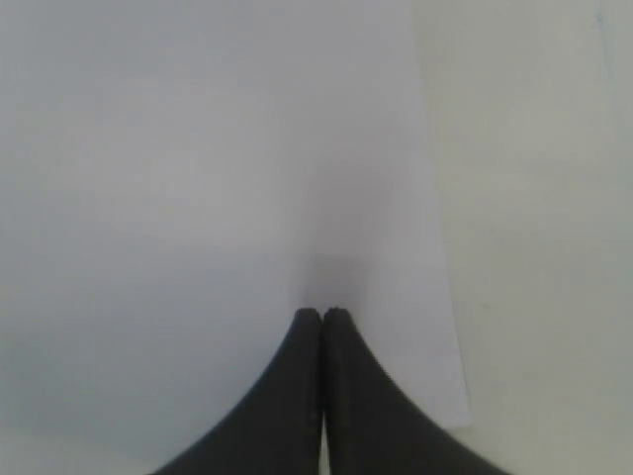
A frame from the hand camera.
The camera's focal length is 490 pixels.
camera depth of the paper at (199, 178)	13.2 cm.
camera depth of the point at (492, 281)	13.5 cm.
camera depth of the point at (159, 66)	13.6 cm.
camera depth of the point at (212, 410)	12.4 cm.
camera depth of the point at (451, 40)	14.5 cm.
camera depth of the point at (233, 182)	13.3 cm.
